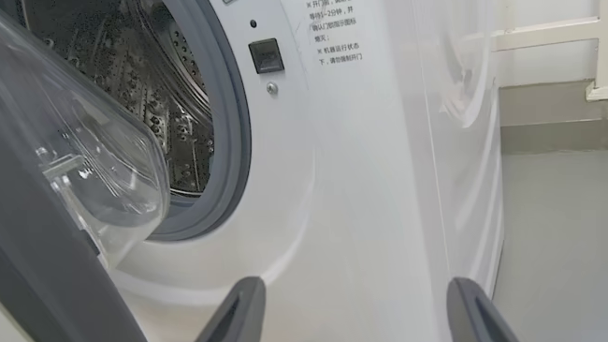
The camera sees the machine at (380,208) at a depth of 0.337 meters.
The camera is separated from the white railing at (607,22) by 0.913 meters.
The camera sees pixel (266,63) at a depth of 0.341 meters.
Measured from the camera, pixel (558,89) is 1.066 meters away.
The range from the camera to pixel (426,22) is 0.335 meters.
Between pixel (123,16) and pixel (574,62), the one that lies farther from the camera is pixel (574,62).
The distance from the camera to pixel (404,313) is 0.376 meters.
